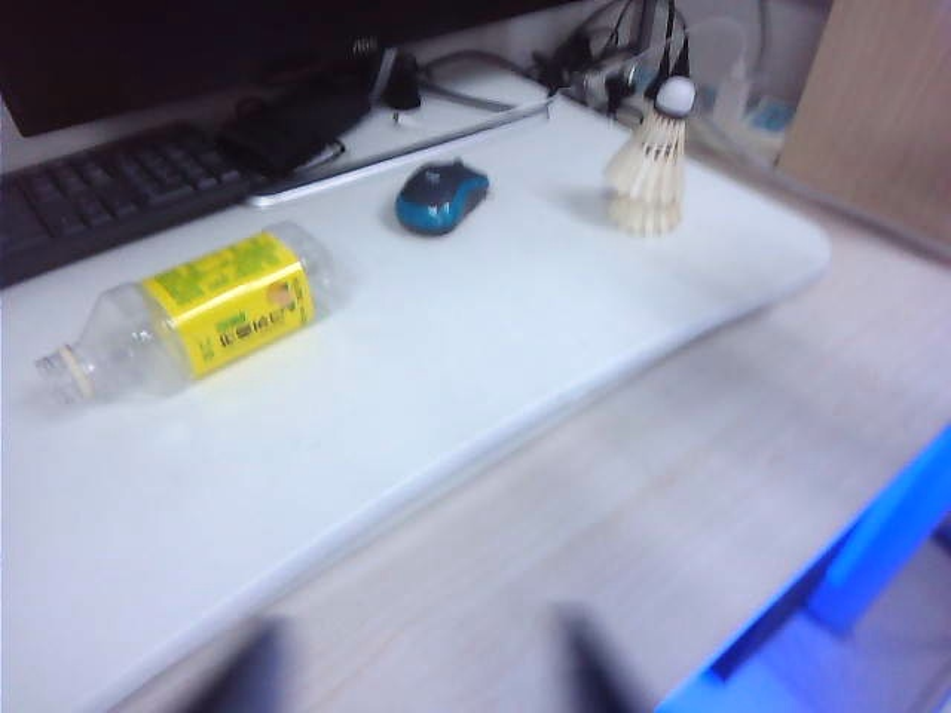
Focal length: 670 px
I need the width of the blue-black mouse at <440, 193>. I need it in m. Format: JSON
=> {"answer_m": 0.052}
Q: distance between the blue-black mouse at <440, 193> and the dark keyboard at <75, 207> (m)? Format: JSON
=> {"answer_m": 0.274}
